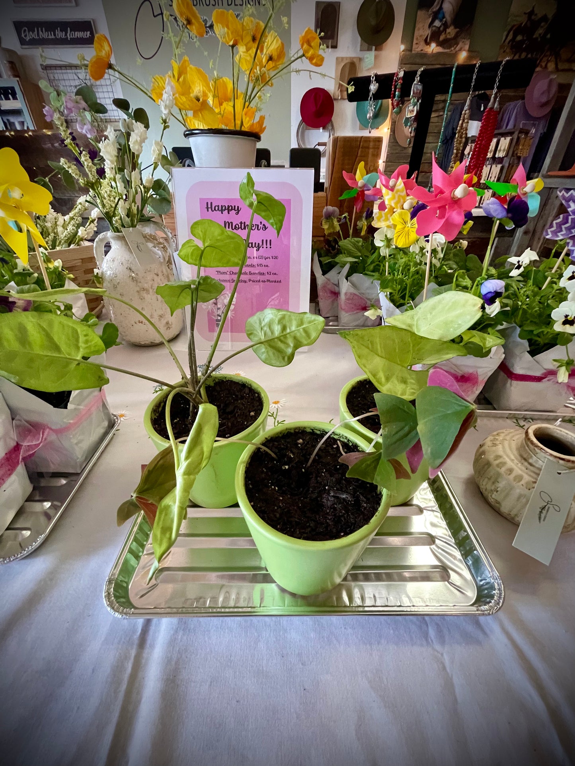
[request] How far away from the viewer does the green ceramic pot @ <295, 551> sit, in mm? Leave out the unit.
[reply] 335
[request] how wide the green ceramic pot @ <295, 551> is, in mm? Leave out the unit.
[reply] 120
[request] what is distance of the white ceramic pitcher to the camera
(Unit: mm) Leave out the unit.
[reply] 654
